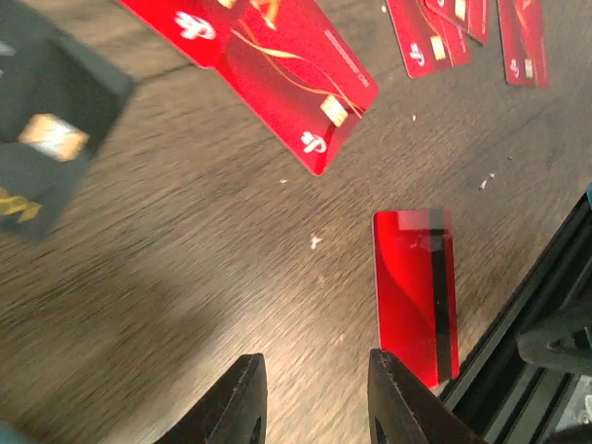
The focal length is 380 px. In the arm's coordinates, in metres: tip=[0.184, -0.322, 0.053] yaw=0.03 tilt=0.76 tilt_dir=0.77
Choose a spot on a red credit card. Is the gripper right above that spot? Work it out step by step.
Red credit card: pixel (531, 60)
Spot straight below the gripper: (246, 345)
Gap right in the image ≈ 0.195 m
Gap up in the image ≈ 0.154 m
Image right, in the arm's axes = (cos(yaw), sin(yaw)) = (cos(0.03), sin(0.03)) = (1.000, 0.030)
Image up, in the arm's axes = (-sin(yaw), cos(yaw)) = (-0.030, 1.000)
Move = gap right × image right + gap up × image up = 0.195 × (1.000, 0.030) + 0.154 × (-0.030, 1.000) = (0.190, 0.160) m
New position = tip + move = (0.184, -0.322) + (0.190, 0.160) = (0.374, -0.162) m
Length of the move = √(0.190² + 0.160²) = 0.248 m
Lined up (within 0.02 m)? 0.248 ≥ 0.02, so no
